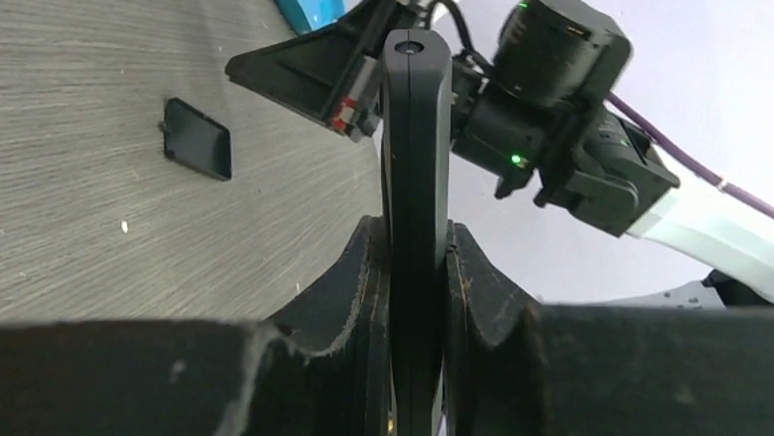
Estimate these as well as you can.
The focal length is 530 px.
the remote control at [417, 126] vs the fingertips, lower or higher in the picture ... Higher.
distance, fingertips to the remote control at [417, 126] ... 0.06 m.
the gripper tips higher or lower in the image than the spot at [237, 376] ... Higher.
